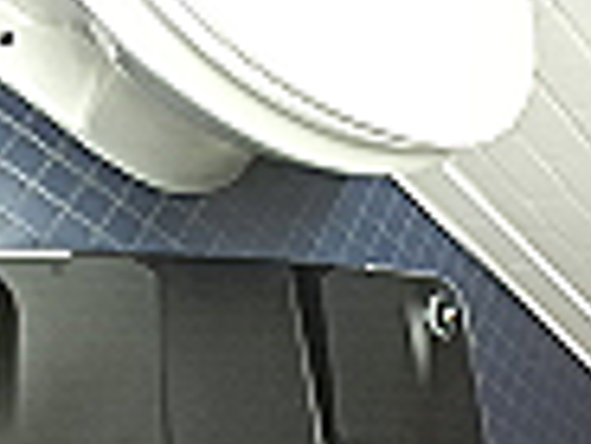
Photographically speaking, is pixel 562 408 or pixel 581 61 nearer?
pixel 581 61

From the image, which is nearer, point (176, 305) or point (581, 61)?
point (176, 305)

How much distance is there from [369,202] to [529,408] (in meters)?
0.588

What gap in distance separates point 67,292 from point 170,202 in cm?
39.9

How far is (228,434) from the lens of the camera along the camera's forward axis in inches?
22.35

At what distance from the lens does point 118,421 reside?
1.598ft

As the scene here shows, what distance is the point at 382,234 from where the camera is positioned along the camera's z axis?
3.675 feet

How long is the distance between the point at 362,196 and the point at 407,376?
49.7 cm

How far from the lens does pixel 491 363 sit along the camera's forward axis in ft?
3.941

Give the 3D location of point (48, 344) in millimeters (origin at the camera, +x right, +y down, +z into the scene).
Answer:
(-213, 105, 478)

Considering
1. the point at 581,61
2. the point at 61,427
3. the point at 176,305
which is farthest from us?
the point at 581,61

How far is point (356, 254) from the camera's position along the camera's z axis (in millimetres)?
1066

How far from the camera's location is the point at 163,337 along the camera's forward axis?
574mm

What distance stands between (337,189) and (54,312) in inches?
26.48

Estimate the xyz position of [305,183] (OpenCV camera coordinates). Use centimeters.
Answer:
(1.6, -6.8, 104.0)

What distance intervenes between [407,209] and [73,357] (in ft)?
2.656

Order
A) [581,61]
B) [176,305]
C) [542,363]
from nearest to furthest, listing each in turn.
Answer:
1. [176,305]
2. [581,61]
3. [542,363]

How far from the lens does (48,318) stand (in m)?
0.485

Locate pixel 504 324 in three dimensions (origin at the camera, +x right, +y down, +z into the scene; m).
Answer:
(0.453, 0.224, 1.249)

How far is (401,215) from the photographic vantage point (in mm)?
1159

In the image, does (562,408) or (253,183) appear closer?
(253,183)

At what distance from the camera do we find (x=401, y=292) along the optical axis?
706 mm

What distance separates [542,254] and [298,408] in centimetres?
71.0
